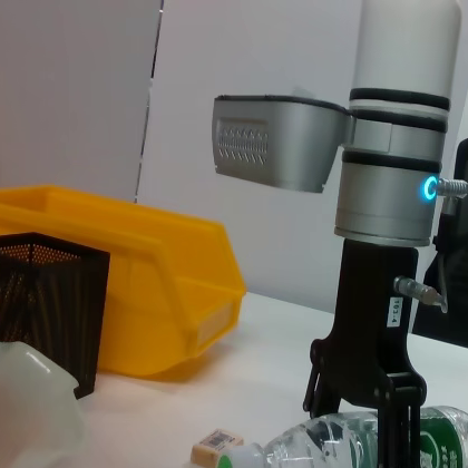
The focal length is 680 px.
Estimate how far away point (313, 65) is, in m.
0.839
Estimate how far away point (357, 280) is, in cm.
37.8
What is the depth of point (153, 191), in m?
0.901
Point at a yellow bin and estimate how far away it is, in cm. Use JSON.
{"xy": [175, 283], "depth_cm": 52.1}
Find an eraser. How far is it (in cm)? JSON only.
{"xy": [207, 451], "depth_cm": 43.4}
